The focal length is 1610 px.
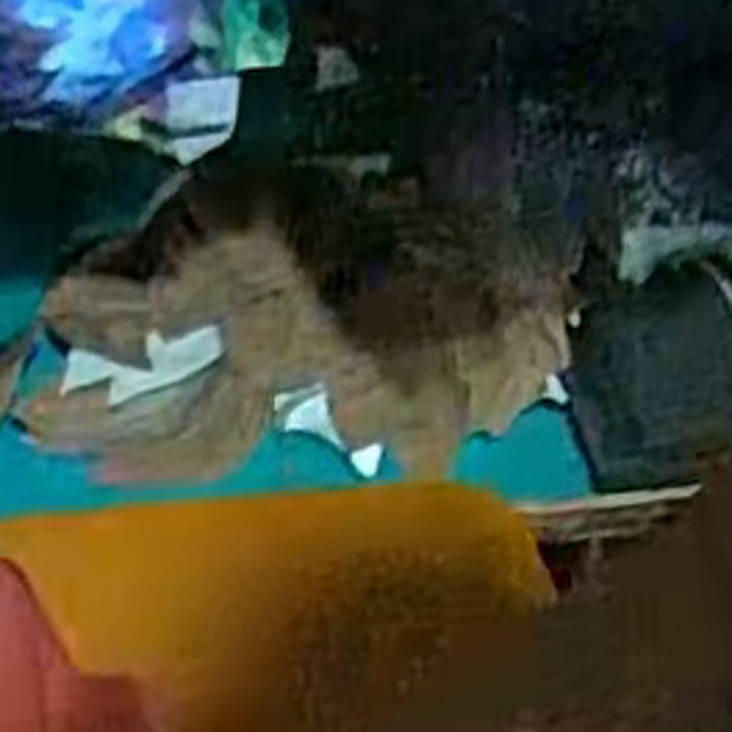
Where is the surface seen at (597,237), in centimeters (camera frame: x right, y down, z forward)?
(12.3, -6.8, 85.6)

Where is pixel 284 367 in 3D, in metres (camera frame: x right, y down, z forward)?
(-0.043, 0.001, 0.846)

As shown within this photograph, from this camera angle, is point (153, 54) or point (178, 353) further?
point (178, 353)

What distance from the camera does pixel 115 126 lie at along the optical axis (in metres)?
0.656

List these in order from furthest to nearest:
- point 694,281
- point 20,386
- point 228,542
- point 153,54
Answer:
1. point 694,281
2. point 20,386
3. point 228,542
4. point 153,54

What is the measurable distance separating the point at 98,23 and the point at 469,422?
327mm

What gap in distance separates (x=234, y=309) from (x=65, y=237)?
4.20 inches

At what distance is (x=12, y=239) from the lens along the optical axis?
886 millimetres

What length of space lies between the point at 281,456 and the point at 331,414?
0.040 m

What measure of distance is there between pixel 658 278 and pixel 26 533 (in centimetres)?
41.1

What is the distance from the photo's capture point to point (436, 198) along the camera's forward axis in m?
0.928

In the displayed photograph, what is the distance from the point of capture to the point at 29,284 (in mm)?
877

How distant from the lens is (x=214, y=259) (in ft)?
2.896

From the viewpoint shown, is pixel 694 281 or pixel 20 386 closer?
pixel 20 386

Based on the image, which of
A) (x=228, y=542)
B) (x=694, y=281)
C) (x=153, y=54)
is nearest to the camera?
(x=153, y=54)

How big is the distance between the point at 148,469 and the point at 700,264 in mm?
334

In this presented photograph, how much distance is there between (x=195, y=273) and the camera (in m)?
0.873

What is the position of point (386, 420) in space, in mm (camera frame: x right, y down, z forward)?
(11, 28, 841)

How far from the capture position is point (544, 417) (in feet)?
2.779

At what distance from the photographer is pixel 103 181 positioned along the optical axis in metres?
0.875

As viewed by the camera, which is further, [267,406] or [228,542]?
[267,406]

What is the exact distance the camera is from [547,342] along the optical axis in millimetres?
856

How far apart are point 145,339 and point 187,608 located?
0.204m
